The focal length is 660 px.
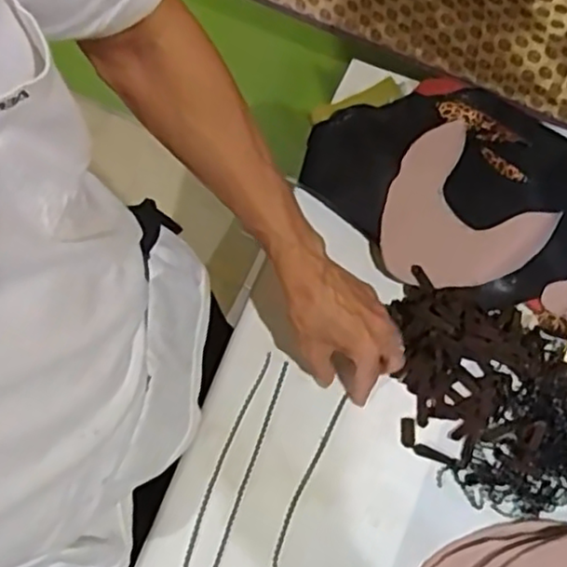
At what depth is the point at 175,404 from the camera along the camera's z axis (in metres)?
0.560

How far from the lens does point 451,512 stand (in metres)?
0.625

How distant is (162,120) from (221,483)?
35.9cm

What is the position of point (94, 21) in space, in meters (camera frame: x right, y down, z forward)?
(-0.100, -0.139, 0.347)

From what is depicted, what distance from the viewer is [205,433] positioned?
658mm

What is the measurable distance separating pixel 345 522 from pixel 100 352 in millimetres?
351

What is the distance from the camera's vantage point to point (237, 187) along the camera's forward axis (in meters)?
0.490

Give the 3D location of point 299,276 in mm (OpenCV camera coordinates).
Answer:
(13, -6, 546)

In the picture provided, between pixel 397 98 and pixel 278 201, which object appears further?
pixel 397 98

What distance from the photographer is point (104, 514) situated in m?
0.553

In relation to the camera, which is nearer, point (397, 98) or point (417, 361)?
point (417, 361)

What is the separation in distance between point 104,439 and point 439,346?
1.134 feet

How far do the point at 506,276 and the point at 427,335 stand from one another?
11.1 cm

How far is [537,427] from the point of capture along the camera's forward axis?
62.3cm

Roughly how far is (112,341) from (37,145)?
138 millimetres

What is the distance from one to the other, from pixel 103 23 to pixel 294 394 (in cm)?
40.8

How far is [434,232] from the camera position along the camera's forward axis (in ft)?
2.201

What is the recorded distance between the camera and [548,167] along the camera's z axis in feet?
2.258

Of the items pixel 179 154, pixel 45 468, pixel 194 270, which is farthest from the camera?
pixel 194 270

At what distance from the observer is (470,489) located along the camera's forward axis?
24.80 inches

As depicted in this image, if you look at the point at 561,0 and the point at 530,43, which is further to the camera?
the point at 530,43

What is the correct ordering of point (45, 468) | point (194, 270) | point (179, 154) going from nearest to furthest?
1. point (45, 468)
2. point (179, 154)
3. point (194, 270)

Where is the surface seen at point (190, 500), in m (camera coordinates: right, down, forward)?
(-0.090, 0.209, 0.640)
